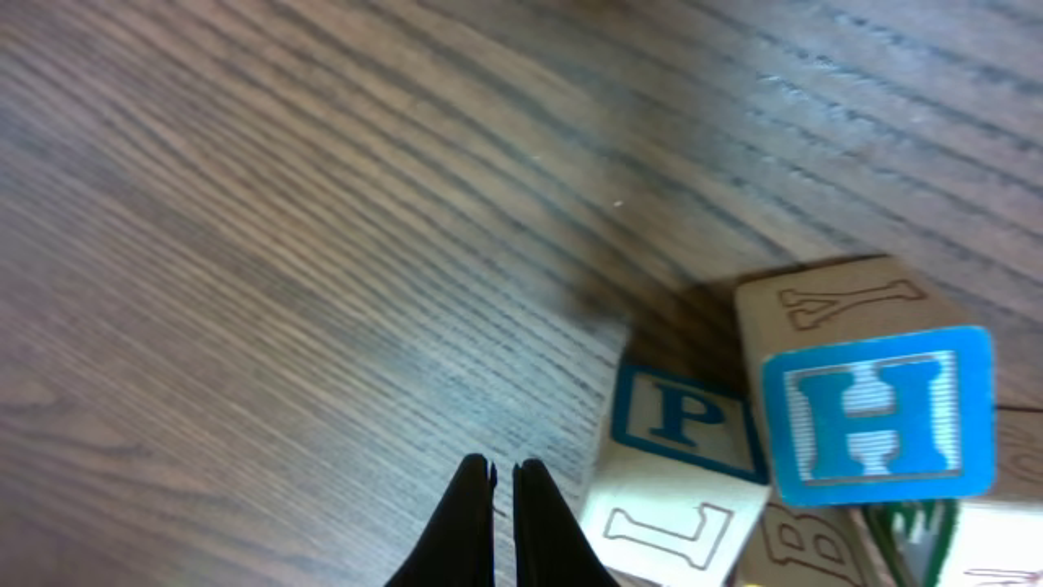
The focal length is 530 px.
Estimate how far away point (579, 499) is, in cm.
13.9
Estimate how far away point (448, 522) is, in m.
0.069
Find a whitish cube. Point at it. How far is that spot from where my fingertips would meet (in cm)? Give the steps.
Where the fingertips would meet: pixel (515, 485), depth ≈ 9.5 cm
Whitish cube: pixel (677, 473), depth ≈ 9.3 cm
Ahead = object depth − fingertip depth = 9.3 − 9.5 = -0.2 cm
Right of the fingertips ≈ 2.9 cm
Down from the fingertips ≈ -0.3 cm
Straight-line distance = √(ahead² + right² + down²) = √((-0.2)² + 2.9² + (-0.3)²) = 2.9 cm
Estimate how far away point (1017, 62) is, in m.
0.085
